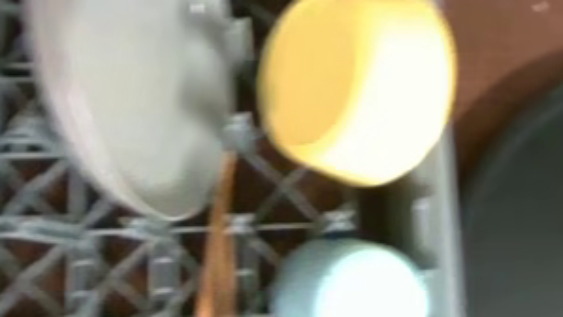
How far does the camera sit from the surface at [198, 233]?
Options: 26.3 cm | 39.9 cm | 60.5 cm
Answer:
39.9 cm
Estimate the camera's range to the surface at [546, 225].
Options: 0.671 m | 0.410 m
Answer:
0.410 m
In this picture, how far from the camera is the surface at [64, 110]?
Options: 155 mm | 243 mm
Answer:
243 mm
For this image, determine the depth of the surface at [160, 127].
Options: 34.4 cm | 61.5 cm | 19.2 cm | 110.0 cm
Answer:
34.4 cm
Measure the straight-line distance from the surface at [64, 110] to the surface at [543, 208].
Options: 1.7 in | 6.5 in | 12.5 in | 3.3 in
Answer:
12.5 in
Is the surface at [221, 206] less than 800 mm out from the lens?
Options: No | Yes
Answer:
Yes
